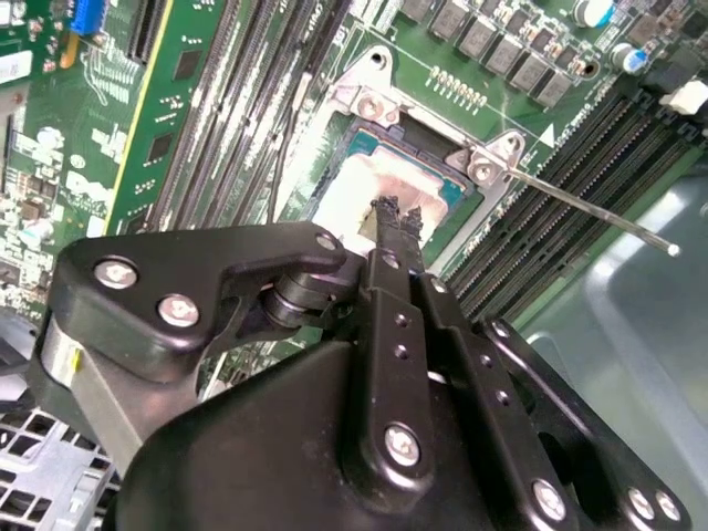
d_depth(the surface at (535, 44), the surface at (488, 405)): 5.8 centimeters
farthest of the surface at (665, 373) and the surface at (288, 267): The surface at (665, 373)
estimated 3D distance, the surface at (274, 58) to the surface at (535, 44): 8.4 centimeters
the surface at (274, 58) depth from viewpoint: 14.2 centimeters
the surface at (366, 149) z distance from camera: 15.5 centimeters
straight-line distance the surface at (593, 253) to the surface at (366, 149): 10.5 centimeters
line length the surface at (288, 267) to the surface at (488, 405): 5.1 centimeters
sensor-to-surface at (593, 253) distance: 18.1 centimeters
